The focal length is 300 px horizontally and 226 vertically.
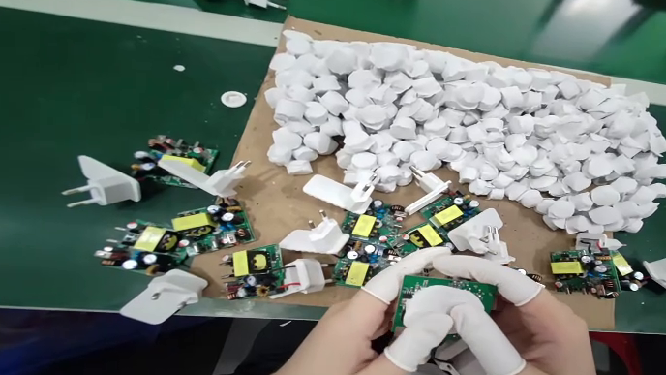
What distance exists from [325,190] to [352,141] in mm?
57

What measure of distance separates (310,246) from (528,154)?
20.8 cm

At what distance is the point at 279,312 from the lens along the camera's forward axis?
0.255m

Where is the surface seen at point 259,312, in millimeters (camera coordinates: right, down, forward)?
(-61, 137, 258)

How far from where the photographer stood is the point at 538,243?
24.7cm

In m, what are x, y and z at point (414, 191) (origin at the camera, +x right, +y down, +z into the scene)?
(0.077, 0.004, 0.285)

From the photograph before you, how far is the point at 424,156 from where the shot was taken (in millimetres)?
269

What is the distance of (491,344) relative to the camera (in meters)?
0.120

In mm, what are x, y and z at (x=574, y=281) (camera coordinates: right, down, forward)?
(212, 108, 214)

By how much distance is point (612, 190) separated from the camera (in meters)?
0.222

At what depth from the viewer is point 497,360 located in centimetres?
11.4

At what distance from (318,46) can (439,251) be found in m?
0.272

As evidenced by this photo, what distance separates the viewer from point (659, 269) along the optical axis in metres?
0.201

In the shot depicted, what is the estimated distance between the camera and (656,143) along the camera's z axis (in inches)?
8.47

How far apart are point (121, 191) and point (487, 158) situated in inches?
11.88

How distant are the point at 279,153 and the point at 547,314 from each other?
0.249 metres

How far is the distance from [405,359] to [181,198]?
26.5cm

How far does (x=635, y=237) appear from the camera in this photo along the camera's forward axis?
0.783 feet
